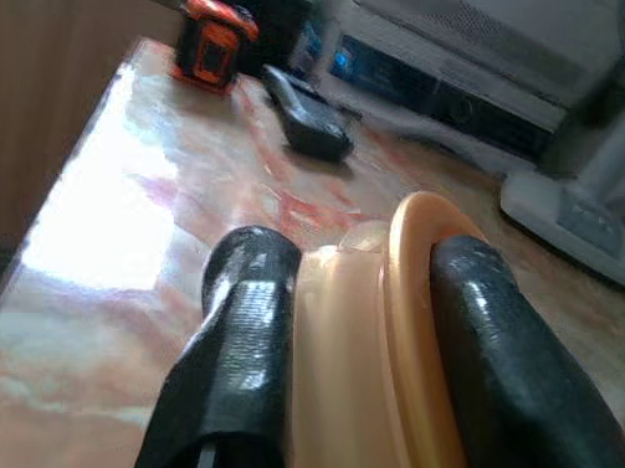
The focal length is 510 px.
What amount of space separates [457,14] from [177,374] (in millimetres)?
784

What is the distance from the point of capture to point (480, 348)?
2.56 inches

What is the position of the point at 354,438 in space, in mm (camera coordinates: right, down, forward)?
(6, 28, 69)

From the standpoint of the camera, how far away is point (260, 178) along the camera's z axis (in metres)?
0.412

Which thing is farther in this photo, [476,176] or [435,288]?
[476,176]

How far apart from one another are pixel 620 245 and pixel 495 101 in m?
0.325

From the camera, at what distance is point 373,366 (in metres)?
0.073

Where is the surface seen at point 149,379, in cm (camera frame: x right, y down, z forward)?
(-6.7, 6.0, 21.1)

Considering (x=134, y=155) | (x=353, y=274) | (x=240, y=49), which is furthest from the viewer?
(x=240, y=49)

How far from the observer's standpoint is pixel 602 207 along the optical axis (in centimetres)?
66.3

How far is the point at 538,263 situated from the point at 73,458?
50.6 cm

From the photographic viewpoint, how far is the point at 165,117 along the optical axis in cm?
43.1

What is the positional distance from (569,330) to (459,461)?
428mm

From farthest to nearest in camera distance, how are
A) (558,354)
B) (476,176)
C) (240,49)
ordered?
1. (476,176)
2. (240,49)
3. (558,354)

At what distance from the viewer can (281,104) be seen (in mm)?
537

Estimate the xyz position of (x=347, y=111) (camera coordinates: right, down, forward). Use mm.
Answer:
(54, -192, 785)

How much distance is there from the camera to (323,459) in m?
0.071

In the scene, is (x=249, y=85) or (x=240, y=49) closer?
(x=240, y=49)

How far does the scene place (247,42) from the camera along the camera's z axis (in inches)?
19.85

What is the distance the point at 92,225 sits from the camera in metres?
0.275

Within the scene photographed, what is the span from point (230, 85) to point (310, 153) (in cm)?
11.8

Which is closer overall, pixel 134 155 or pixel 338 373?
pixel 338 373
